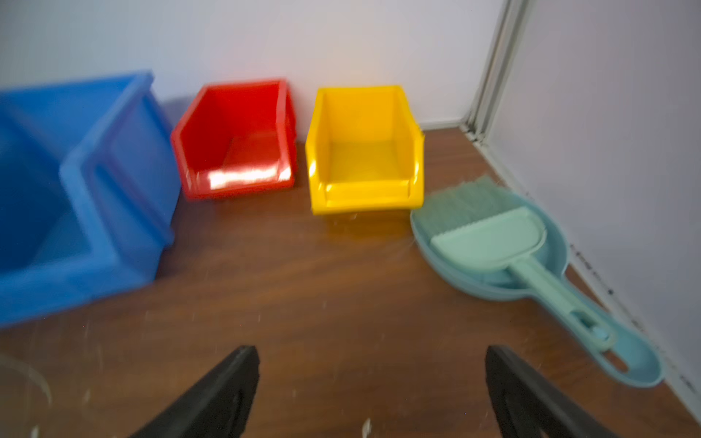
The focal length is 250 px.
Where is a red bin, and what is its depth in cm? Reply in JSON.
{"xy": [234, 133], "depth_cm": 41.3}
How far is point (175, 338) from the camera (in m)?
0.20
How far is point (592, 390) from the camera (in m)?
0.18
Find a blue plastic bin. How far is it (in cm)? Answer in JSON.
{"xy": [91, 180], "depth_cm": 19.3}
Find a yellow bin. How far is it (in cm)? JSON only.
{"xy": [366, 135], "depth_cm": 40.4}
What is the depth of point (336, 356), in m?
0.20
